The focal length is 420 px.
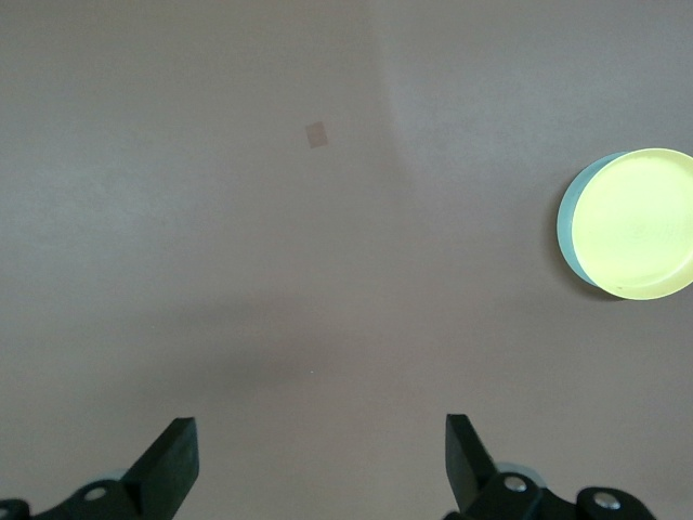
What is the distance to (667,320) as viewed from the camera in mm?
562

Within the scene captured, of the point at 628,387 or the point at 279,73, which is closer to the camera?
the point at 279,73

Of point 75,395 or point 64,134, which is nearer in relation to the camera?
point 64,134

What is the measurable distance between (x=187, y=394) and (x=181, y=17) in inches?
19.71

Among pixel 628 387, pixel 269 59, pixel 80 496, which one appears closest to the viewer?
pixel 80 496

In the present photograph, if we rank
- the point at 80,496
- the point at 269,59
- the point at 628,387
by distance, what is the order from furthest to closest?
the point at 628,387 > the point at 269,59 > the point at 80,496

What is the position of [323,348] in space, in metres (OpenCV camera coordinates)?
(-0.037, 0.115, 0.579)

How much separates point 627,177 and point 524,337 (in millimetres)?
242

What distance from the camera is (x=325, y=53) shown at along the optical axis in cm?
52.4

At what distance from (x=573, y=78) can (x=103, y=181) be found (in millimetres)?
621

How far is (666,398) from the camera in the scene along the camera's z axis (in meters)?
0.58

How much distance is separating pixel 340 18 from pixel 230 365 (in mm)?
478

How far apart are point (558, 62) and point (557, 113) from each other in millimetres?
61

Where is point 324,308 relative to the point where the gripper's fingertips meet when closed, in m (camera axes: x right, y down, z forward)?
(-0.024, -0.003, 0.406)

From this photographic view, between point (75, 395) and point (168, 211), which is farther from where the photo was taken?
point (75, 395)

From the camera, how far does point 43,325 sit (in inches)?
23.03

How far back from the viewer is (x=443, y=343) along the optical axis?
1.881ft

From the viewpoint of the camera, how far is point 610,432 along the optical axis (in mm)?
586

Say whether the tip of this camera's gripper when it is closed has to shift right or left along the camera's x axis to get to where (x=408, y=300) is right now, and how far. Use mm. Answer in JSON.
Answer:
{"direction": "right", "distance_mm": 90}

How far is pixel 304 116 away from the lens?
536mm

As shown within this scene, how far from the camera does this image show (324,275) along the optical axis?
22.21 inches

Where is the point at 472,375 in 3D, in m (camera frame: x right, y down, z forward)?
(0.170, 0.153, 0.579)

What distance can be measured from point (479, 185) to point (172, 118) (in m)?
0.41

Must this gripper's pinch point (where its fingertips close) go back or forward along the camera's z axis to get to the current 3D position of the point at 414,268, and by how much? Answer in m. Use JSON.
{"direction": "forward", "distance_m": 0.396}

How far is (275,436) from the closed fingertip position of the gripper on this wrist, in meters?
0.48

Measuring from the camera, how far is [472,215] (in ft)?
1.80

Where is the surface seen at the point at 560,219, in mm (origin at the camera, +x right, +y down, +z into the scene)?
(273, -59, 542)
